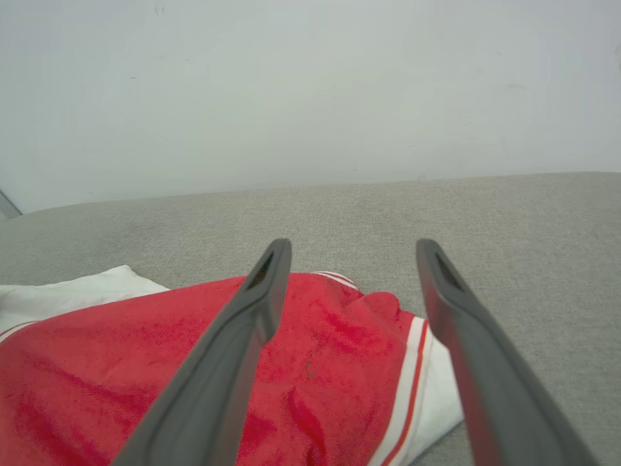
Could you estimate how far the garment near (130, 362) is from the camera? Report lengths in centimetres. Roughly 25.3 centimetres
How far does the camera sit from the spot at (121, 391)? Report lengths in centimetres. Roughly 23.5 centimetres
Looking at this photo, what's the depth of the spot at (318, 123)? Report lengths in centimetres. Roughly 57.8 centimetres
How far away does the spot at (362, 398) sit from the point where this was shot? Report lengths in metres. Roughly 0.203 metres
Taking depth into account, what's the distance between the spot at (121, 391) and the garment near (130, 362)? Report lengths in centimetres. Roughly 2.4 centimetres
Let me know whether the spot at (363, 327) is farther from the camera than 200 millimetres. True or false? True
